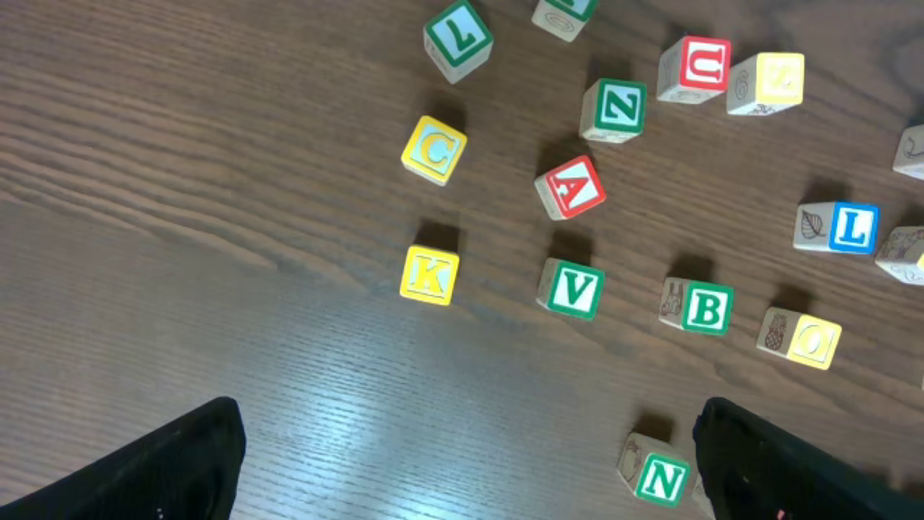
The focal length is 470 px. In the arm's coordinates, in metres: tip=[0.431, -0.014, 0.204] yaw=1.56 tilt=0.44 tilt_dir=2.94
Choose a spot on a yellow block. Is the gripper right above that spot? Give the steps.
Yellow block: pixel (430, 265)
Spot straight below the gripper: (435, 303)
Gap right in the image ≈ -0.003 m
Gap up in the image ≈ 0.026 m
Image right, in the arm's axes = (cos(yaw), sin(yaw)) = (cos(1.56), sin(1.56)) = (0.011, 1.000)
Image up, in the arm's axes = (-sin(yaw), cos(yaw)) = (-1.000, 0.011)
Move = gap right * image right + gap up * image up = -0.003 * (0.011, 1.000) + 0.026 * (-1.000, 0.011) = (-0.026, -0.003) m
Goal = tip + move = (0.431, -0.014) + (-0.026, -0.003) = (0.405, -0.017) m
Length of the move = sqrt((-0.026)^2 + (-0.003)^2) = 0.026 m
Lined up (within 0.02 m)? 0.026 >= 0.02, so no
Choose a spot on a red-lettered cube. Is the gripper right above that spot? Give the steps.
Red-lettered cube: pixel (569, 187)
Spot straight below the gripper: (435, 303)
Gap right in the image ≈ 0.077 m
Gap up in the image ≈ 0.072 m
Image right, in the arm's axes = (cos(yaw), sin(yaw)) = (cos(1.56), sin(1.56)) = (0.011, 1.000)
Image up, in the arm's axes = (-sin(yaw), cos(yaw)) = (-1.000, 0.011)
Move = gap right * image right + gap up * image up = 0.077 * (0.011, 1.000) + 0.072 * (-1.000, 0.011) = (-0.071, 0.078) m
Goal = tip + move = (0.431, -0.014) + (-0.071, 0.078) = (0.360, 0.064) m
Length of the move = sqrt((-0.071)^2 + 0.078^2) = 0.105 m
Lined up (within 0.02 m)? 0.105 >= 0.02, so no
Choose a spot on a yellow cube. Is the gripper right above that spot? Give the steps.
Yellow cube: pixel (438, 143)
Spot straight below the gripper: (435, 303)
Gap right in the image ≈ 0.000 m
Gap up in the image ≈ 0.095 m
Image right, in the arm's axes = (cos(yaw), sin(yaw)) = (cos(1.56), sin(1.56)) = (0.011, 1.000)
Image up, in the arm's axes = (-sin(yaw), cos(yaw)) = (-1.000, 0.011)
Move = gap right * image right + gap up * image up = 0.000 * (0.011, 1.000) + 0.095 * (-1.000, 0.011) = (-0.095, 0.001) m
Goal = tip + move = (0.431, -0.014) + (-0.095, 0.001) = (0.336, -0.013) m
Length of the move = sqrt((-0.095)^2 + 0.001^2) = 0.095 m
Lined up (within 0.02 m)? 0.095 >= 0.02, so no
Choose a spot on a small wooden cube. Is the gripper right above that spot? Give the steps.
Small wooden cube: pixel (614, 98)
Spot straight below the gripper: (435, 303)
Gap right in the image ≈ 0.103 m
Gap up in the image ≈ 0.123 m
Image right, in the arm's axes = (cos(yaw), sin(yaw)) = (cos(1.56), sin(1.56)) = (0.011, 1.000)
Image up, in the arm's axes = (-sin(yaw), cos(yaw)) = (-1.000, 0.011)
Move = gap right * image right + gap up * image up = 0.103 * (0.011, 1.000) + 0.123 * (-1.000, 0.011) = (-0.122, 0.104) m
Goal = tip + move = (0.431, -0.014) + (-0.122, 0.104) = (0.309, 0.090) m
Length of the move = sqrt((-0.122)^2 + 0.104^2) = 0.160 m
Lined up (within 0.02 m)? 0.160 >= 0.02, so no
